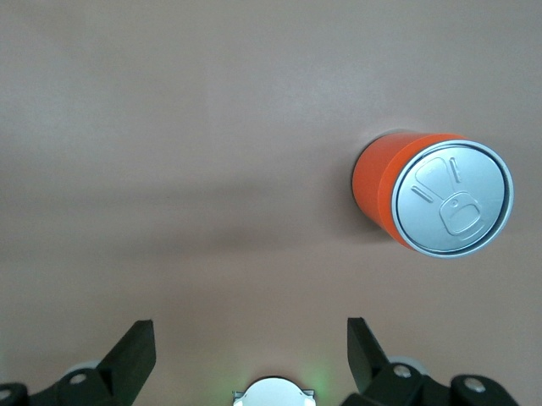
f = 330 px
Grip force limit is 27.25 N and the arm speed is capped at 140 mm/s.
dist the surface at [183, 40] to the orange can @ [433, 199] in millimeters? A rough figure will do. They're about 499 mm apart.
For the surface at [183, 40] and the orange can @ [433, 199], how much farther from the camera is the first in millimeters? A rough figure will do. Just about 152 mm.
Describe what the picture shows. An orange can with a silver pull-tab lid stands on a plain greyish-beige surface, with black gripper parts and a white rounded piece at the bottom edge.
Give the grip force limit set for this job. 27.25 N
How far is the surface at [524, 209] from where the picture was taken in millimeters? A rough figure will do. The depth is 644 mm.
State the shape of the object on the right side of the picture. It is a cylinder.
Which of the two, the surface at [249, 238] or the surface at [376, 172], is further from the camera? I think the surface at [249, 238].
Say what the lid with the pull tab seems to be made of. It seems to be made of metal.
